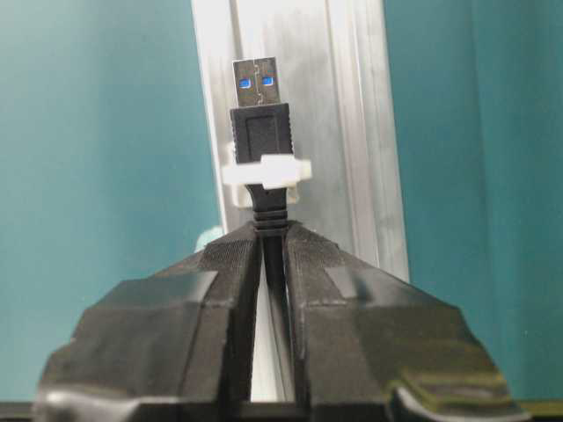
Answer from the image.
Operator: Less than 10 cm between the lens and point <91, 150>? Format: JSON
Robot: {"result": false}
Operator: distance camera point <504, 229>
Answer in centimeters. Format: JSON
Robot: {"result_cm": 22.6}
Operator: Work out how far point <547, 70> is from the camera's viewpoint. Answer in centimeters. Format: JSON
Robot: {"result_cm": 22.2}
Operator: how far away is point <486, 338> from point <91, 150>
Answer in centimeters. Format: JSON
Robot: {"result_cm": 16.8}
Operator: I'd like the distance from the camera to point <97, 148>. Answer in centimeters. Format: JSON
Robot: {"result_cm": 20.6}
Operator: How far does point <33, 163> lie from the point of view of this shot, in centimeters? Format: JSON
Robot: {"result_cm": 20.4}
